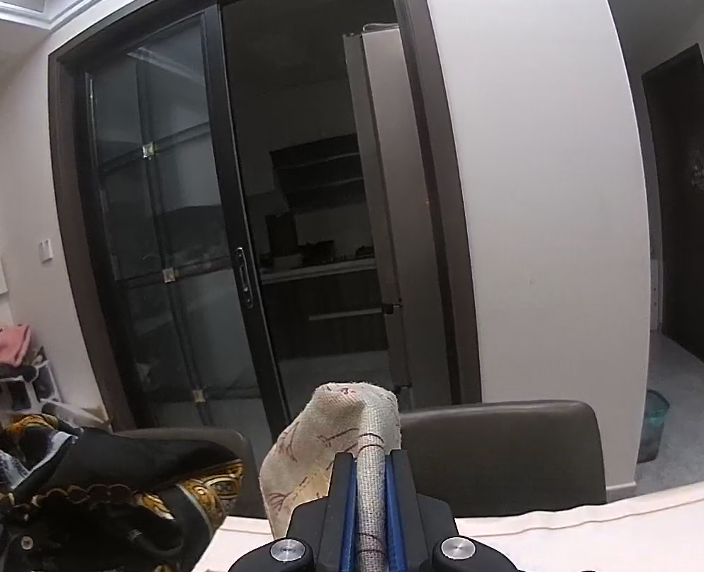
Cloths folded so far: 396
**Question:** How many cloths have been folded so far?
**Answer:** 396 cloths

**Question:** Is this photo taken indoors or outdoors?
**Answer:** Indoors, in a home

**Question:** Is the beige cloth at (333, 436) out past 3 inches from the camera? Write 1 for yes and 0 for no.
**Answer:** 1

**Question:** With the point at (646, 542) as zero, what's the depth of the surface at (68, 402)?
**Answer:** approx. 52.3 inches

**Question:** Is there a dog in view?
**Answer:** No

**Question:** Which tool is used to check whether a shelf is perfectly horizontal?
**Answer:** A spirit level

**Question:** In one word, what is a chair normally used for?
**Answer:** Sitting

